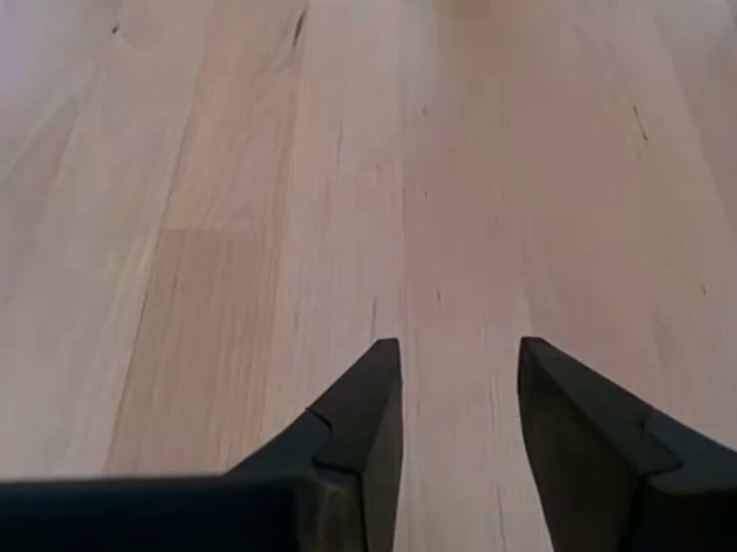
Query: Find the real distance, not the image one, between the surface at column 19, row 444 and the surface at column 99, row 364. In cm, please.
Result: Best guess: 3.2 centimetres.
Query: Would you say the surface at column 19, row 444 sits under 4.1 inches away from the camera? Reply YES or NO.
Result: NO
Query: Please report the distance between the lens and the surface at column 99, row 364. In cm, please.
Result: Maybe 19.0 centimetres.
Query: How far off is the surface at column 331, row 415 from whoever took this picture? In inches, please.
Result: The depth is 2.9 inches.
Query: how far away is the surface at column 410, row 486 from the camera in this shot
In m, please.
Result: 0.172 metres from the camera.
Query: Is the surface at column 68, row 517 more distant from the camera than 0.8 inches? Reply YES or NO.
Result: YES
